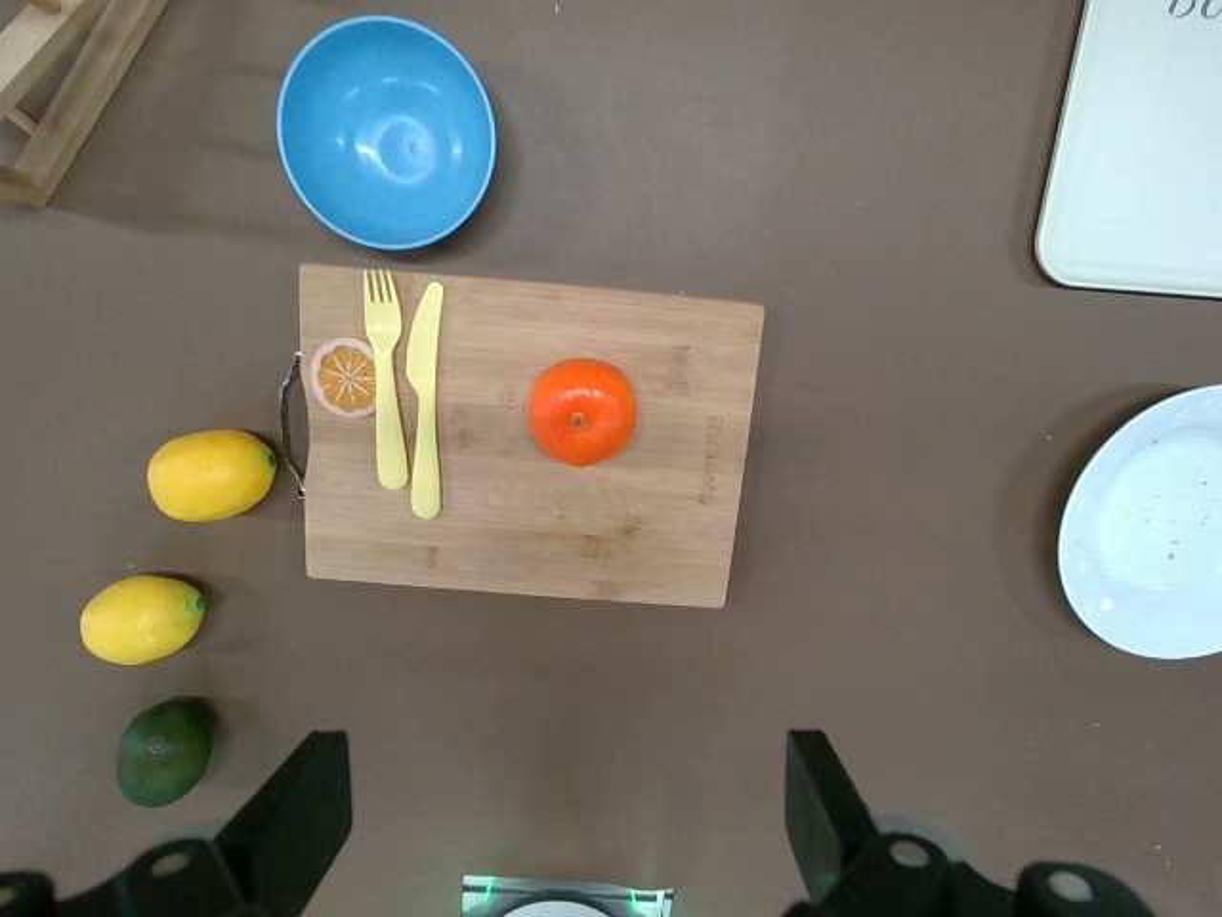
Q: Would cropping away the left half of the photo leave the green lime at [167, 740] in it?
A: No
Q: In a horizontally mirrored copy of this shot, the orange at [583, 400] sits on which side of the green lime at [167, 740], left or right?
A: Left
